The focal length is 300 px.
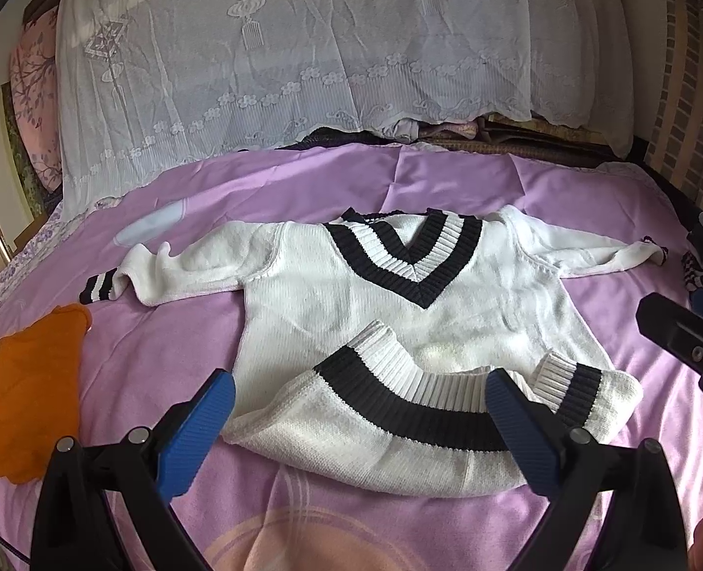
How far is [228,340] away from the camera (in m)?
0.259

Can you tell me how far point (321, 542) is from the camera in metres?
0.135

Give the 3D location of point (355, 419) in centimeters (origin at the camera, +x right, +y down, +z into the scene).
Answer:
(0.2, 8.6, 18.3)

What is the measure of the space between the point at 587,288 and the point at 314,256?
0.331m

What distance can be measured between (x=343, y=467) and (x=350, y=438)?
24 mm

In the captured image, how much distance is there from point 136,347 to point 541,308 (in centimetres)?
41.1

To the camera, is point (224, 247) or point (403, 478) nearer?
point (403, 478)

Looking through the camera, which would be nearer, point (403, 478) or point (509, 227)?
point (403, 478)

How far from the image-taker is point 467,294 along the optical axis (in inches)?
11.31

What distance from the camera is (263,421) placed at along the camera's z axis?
0.566 feet

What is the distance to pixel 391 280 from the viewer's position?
1.028 ft

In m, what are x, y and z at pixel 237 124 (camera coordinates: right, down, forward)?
(-0.310, -0.433, 0.695)

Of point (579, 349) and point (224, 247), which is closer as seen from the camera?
point (579, 349)

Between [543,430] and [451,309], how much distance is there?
0.217 metres

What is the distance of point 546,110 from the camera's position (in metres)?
0.570

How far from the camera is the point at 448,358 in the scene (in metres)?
0.230

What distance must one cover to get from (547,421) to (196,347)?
0.878ft

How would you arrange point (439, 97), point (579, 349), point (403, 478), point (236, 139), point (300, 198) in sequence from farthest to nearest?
point (236, 139), point (439, 97), point (300, 198), point (579, 349), point (403, 478)

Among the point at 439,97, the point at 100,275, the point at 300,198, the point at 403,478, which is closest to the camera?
the point at 403,478

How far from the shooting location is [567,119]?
0.574 metres

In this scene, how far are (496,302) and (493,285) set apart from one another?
0.091ft

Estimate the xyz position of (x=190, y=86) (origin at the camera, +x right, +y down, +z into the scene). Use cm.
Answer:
(-43.8, -53.6, 60.3)

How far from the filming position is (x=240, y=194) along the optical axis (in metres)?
0.506
